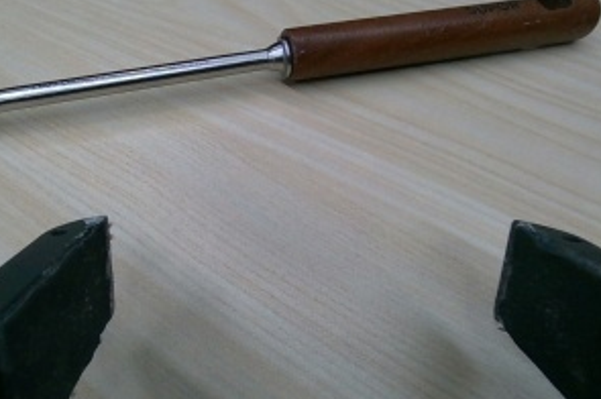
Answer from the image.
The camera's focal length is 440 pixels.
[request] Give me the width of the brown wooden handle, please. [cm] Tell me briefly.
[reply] About 1.6cm, judging by the image.
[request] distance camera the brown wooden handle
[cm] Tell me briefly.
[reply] About 15.4cm.
